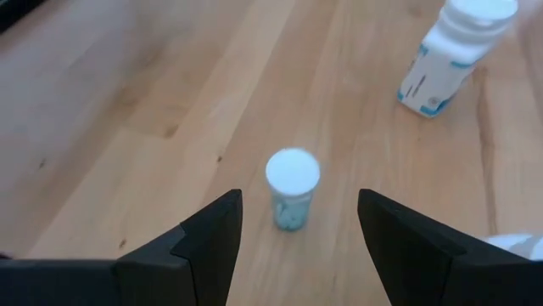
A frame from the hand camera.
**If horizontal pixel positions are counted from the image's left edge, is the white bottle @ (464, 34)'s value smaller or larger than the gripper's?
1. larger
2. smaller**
1

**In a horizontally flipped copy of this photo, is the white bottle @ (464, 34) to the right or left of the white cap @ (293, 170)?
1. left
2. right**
1

